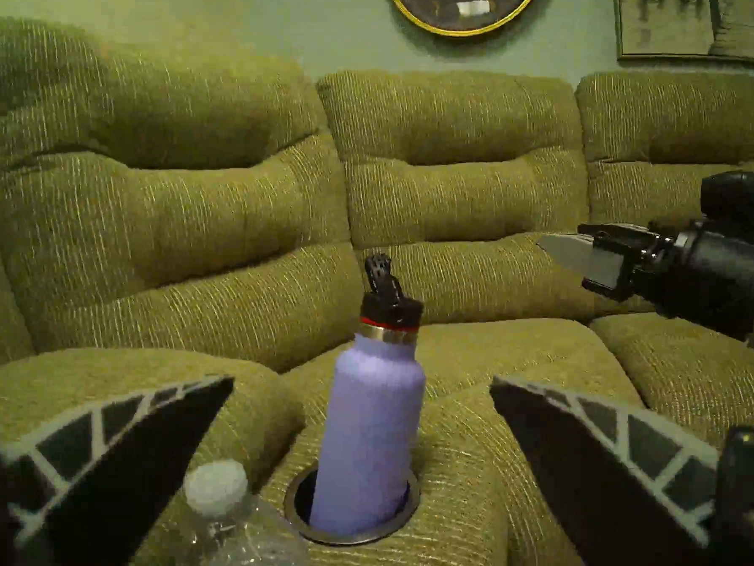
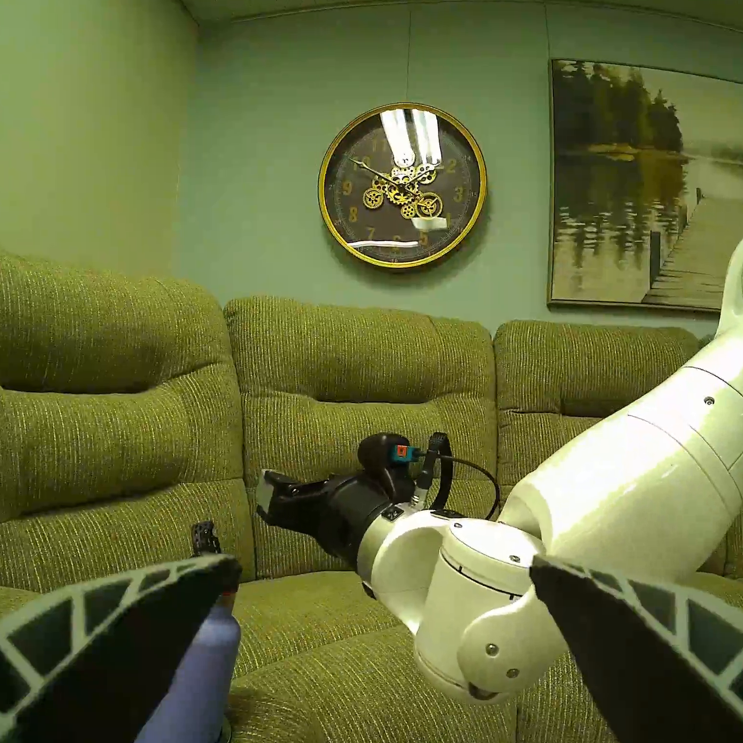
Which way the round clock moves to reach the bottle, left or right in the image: left.
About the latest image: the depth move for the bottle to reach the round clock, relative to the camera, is farther
